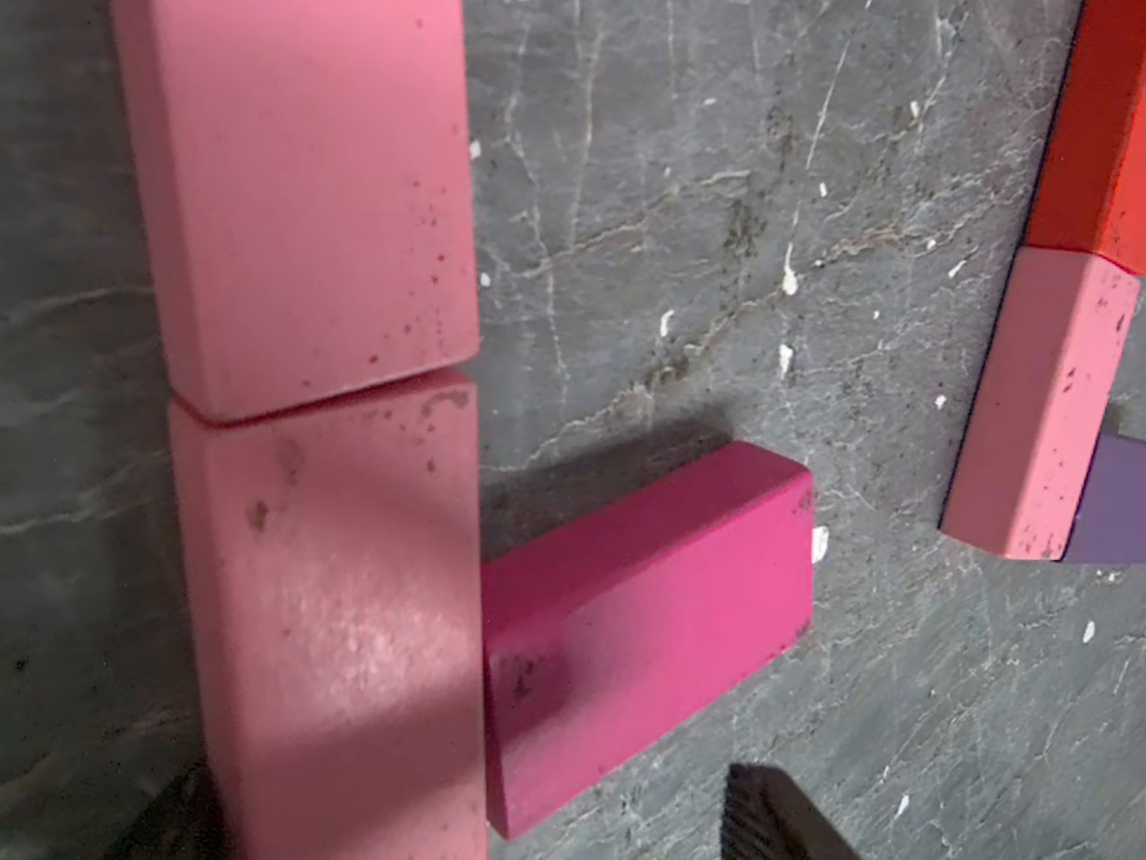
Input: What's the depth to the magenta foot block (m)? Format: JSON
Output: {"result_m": 0.109}
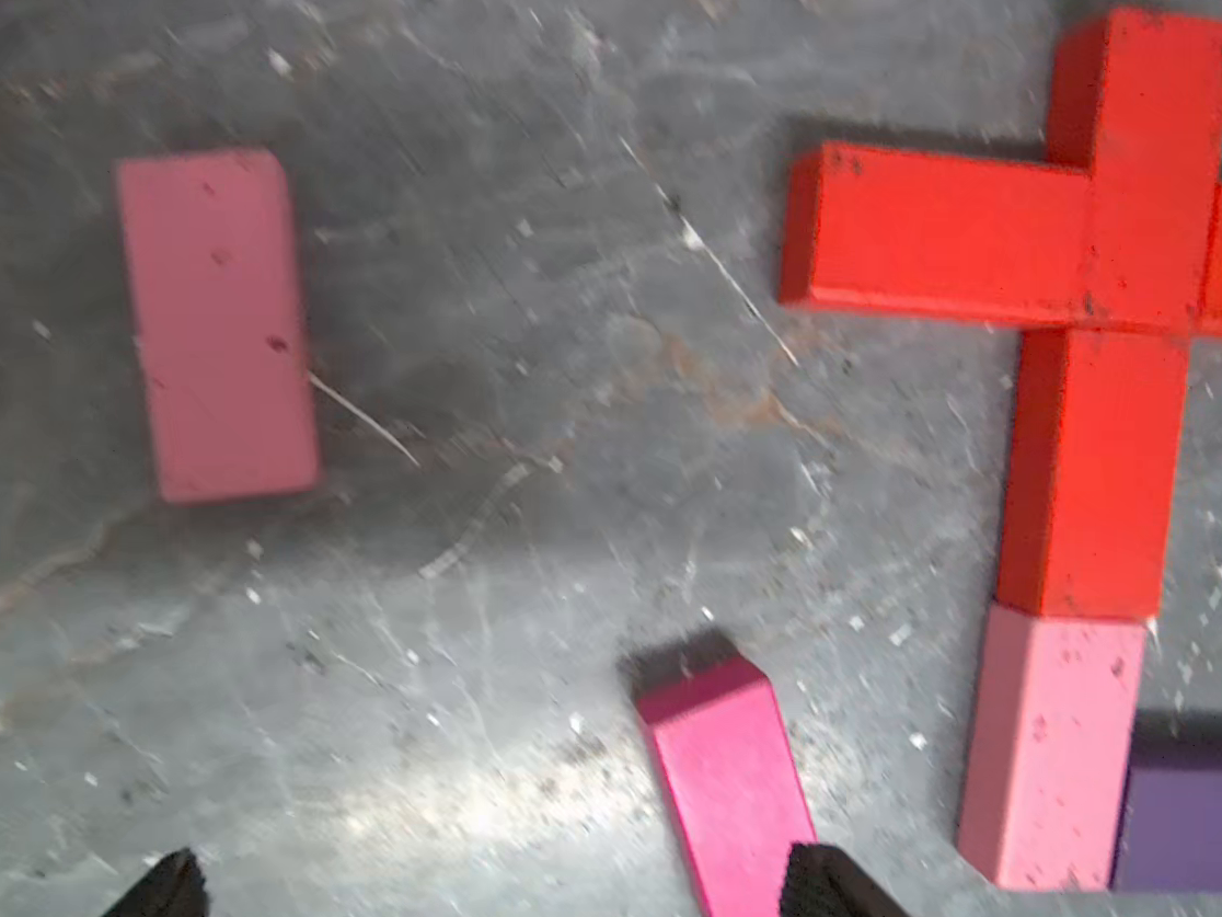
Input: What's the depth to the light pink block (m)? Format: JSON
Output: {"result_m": 0.139}
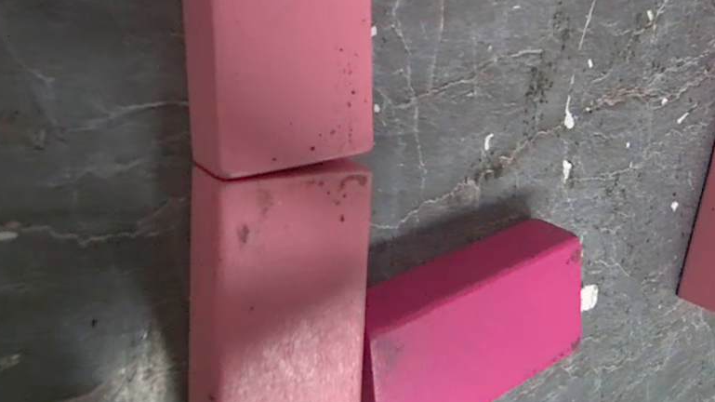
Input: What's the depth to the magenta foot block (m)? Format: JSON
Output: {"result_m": 0.132}
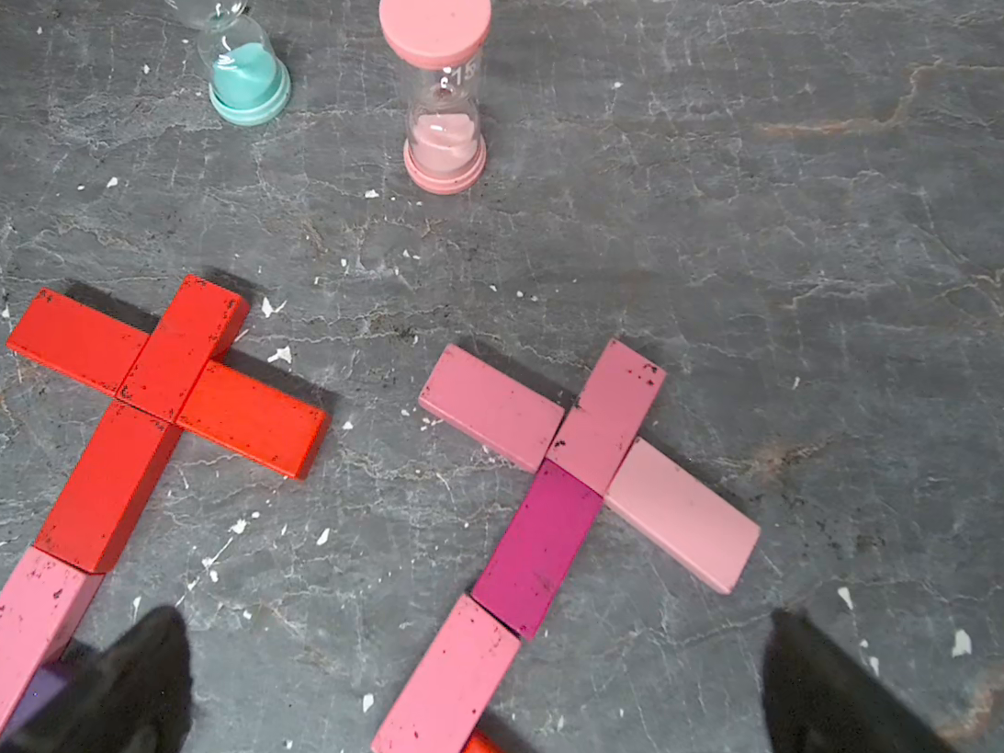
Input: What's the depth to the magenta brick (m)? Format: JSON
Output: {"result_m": 0.250}
